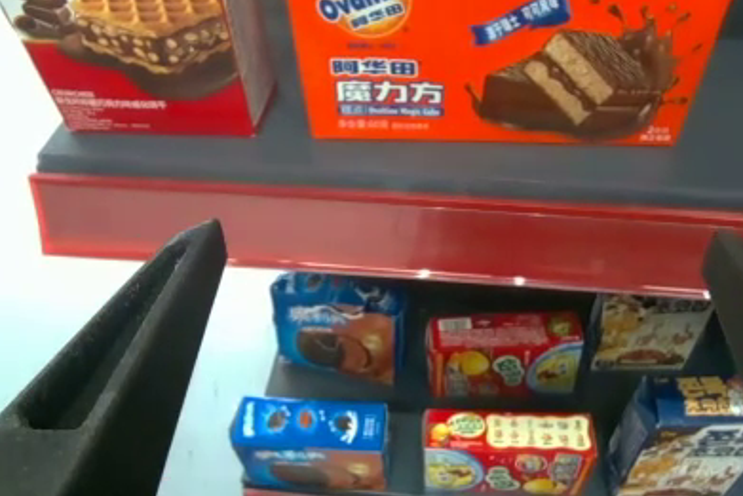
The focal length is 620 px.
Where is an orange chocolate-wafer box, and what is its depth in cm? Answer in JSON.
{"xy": [514, 38], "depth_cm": 25.4}
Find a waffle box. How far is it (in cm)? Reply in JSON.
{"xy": [132, 19], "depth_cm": 26.1}
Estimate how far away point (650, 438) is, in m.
0.506
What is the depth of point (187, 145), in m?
0.299
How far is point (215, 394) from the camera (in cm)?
134.2
